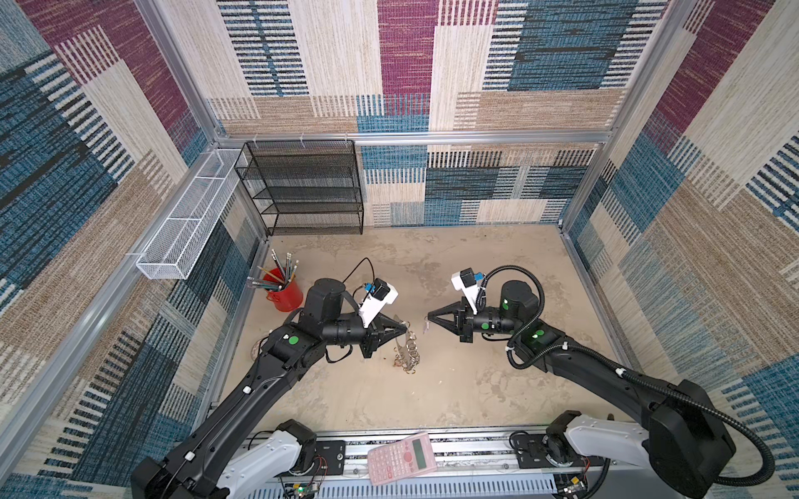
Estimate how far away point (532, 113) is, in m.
0.924
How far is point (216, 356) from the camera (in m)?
0.958
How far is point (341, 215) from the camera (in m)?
1.212
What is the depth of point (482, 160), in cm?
105.5
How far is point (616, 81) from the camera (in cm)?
85.8
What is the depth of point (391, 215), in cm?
122.7
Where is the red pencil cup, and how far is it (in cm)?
(285, 296), 93.8 cm
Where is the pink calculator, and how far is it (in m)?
(413, 456), 0.739 m
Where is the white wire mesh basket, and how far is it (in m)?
(169, 253), 0.713 m
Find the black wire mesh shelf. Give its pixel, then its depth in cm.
(313, 187), 111.5 cm
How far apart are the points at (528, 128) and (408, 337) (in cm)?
73.3
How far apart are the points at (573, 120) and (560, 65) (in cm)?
18.4
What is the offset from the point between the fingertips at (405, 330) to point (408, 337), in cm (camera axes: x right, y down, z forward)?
0.7, 1.1, -1.0
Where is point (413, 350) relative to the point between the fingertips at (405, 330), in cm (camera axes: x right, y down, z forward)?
1.6, 4.3, -0.2
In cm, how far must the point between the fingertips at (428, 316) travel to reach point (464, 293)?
10.7
